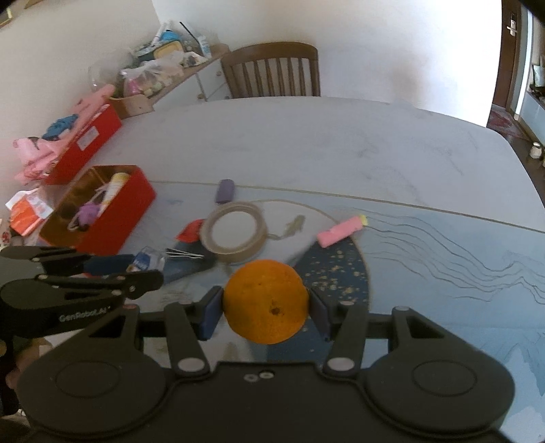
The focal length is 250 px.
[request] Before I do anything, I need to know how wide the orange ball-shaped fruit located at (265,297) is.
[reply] 4.4 centimetres
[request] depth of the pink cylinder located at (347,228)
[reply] 26.6 centimetres
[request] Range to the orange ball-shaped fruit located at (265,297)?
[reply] 12.1 centimetres
